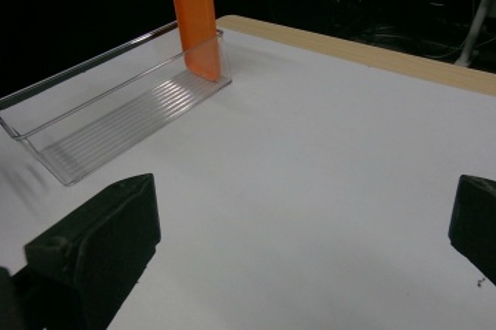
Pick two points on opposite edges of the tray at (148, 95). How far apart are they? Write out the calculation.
Physical size ≈ 24.8 cm
Opposite edges: (25, 146), (225, 57)
Apparent size = √((225 − 25)² + (146 − 57)²) = 219 px
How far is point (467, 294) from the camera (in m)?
0.206
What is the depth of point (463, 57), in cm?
148.6
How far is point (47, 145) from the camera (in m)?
0.366
